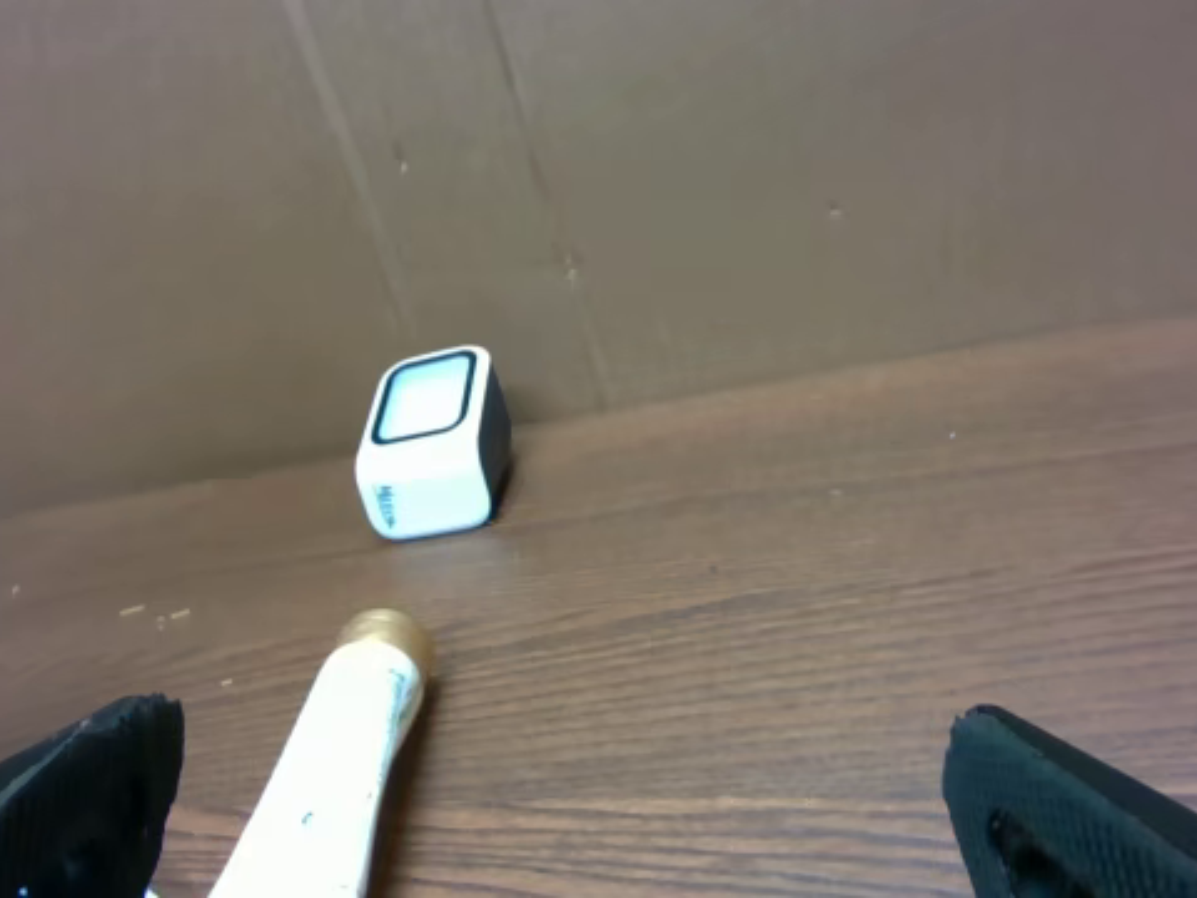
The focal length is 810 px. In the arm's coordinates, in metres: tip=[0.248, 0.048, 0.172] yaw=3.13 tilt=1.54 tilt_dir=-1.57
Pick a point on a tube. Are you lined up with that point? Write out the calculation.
Tube: at (302, 851)
Spot straight below the gripper: below the image
Gap right in the image ~ -0.142 m
Gap up in the image ~ 0.123 m
Image right, in the arm's axes = (cos(yaw), sin(yaw)) = (cos(3.13), sin(3.13)) = (-1.000, 0.012)
Image up, in the arm's axes = (-sin(yaw), cos(yaw)) = (-0.012, -1.000)
Move = gap right * image right + gap up * image up = -0.142 * (-1.000, 0.012) + 0.123 * (-0.012, -1.000) = (0.141, -0.125) m
Goal = tip + move = (0.248, 0.048) + (0.141, -0.125) = (0.389, -0.077) m
Length of the move = sqrt(0.141**2 + (-0.125)**2) = 0.188 m
Lined up (within 0.02 m)? 0.188 >= 0.02, so no
